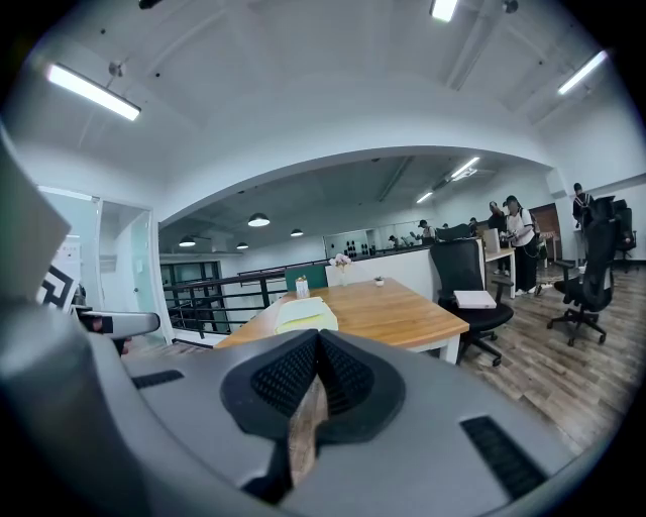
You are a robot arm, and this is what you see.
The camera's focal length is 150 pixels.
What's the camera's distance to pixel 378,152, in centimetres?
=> 149.5
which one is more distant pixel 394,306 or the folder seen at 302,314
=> pixel 394,306
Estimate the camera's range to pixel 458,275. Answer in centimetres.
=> 112.2
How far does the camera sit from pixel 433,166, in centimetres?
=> 363.6
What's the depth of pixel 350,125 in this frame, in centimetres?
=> 145.1
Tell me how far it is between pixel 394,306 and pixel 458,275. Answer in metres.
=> 1.004
